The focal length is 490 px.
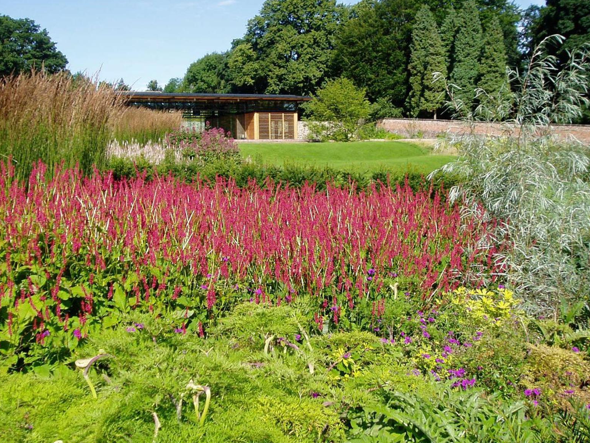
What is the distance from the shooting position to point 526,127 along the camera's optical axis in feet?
16.3

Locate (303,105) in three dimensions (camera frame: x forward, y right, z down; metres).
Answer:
(35.86, 0.59, -8.45)

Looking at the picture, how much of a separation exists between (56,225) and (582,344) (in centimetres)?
366

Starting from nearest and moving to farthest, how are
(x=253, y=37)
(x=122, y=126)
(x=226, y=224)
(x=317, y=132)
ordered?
(x=226, y=224)
(x=122, y=126)
(x=317, y=132)
(x=253, y=37)

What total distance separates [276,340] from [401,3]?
45613 mm

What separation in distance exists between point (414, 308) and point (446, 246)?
141 centimetres

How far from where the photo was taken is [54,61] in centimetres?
5608

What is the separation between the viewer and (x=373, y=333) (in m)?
3.28

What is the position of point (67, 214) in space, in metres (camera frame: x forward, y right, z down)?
(3.48, -1.63, -0.05)

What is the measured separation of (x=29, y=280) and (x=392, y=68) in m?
42.5

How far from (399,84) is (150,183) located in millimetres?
38590

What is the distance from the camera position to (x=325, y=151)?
21.8m

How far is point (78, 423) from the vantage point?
4.84 feet

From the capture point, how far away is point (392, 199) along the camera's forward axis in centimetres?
543

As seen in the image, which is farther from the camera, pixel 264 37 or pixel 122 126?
pixel 264 37

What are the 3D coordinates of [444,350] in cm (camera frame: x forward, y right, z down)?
(301, 88, 76)

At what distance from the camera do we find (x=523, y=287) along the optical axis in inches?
167

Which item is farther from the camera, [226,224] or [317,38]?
[317,38]

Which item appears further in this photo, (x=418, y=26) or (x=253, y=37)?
(x=253, y=37)

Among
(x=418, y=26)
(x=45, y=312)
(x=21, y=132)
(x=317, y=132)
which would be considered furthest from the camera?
(x=418, y=26)

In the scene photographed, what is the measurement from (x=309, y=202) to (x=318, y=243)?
4.10 feet

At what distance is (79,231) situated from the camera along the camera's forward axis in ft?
10.4

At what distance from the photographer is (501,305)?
137 inches
